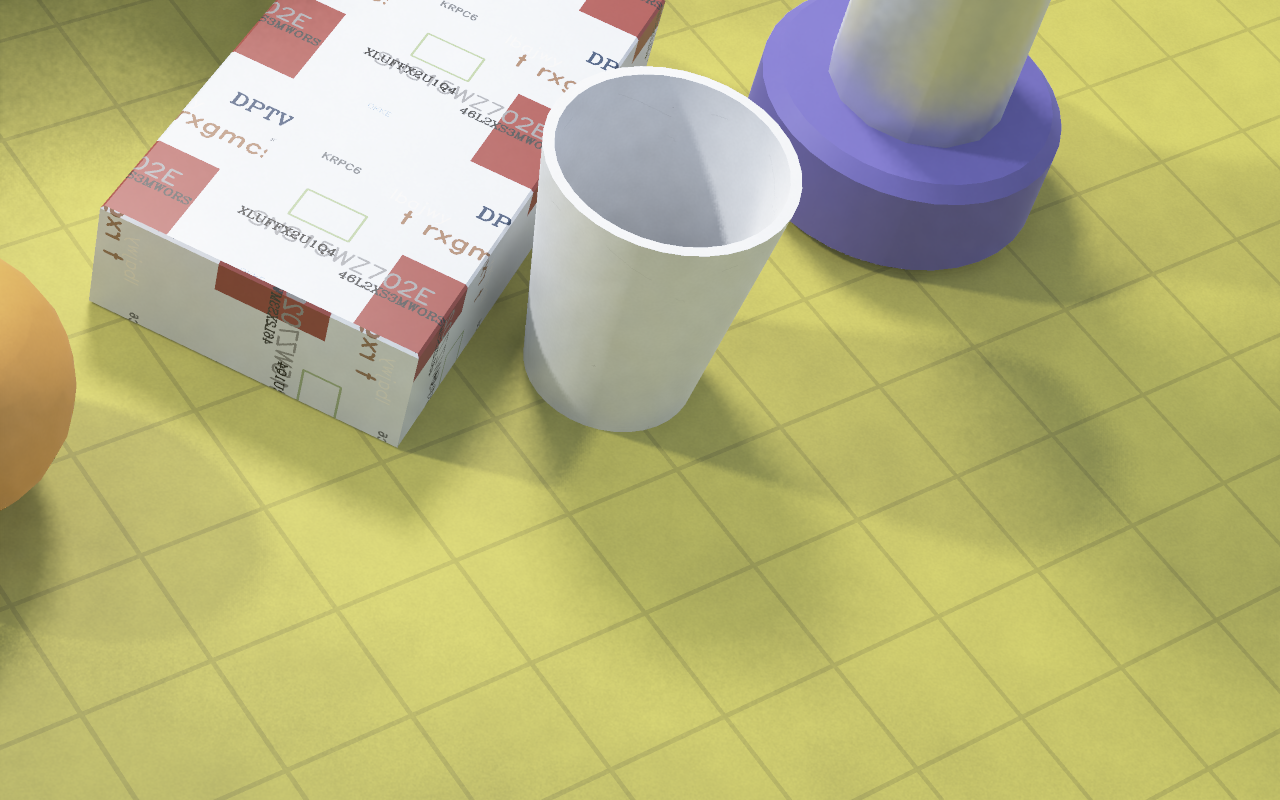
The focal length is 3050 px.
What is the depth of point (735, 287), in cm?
77.2
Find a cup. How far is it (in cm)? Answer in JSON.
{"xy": [628, 291], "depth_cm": 76.4}
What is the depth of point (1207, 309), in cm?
89.6
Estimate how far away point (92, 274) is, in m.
0.80
